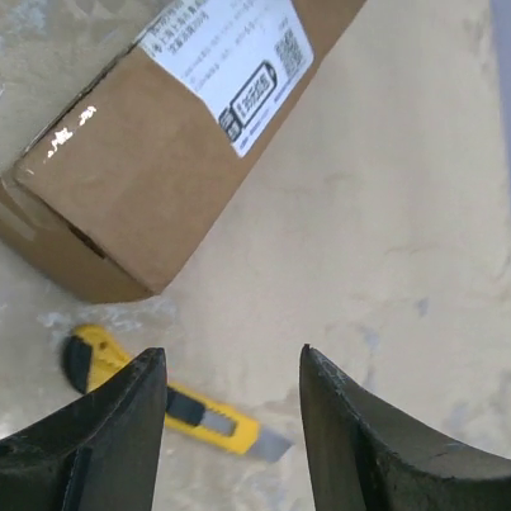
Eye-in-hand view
Which side is the box at <112, 199> on compared to the white label at <232, 43> in the image, right or left?
Answer: Left
To bring the white label at <232, 43> over to the box at <112, 199>, does the robot need to move it down or up in the image?
Answer: Down
Would a 180 mm forward shift leave the gripper's fingertips beyond the white label at <232, 43>? Yes or no?
Answer: Yes
After the gripper moves 100 mm in its pointing direction, are the fingertips beyond the point level with the box at <112, 199>? Yes or no?
Answer: Yes
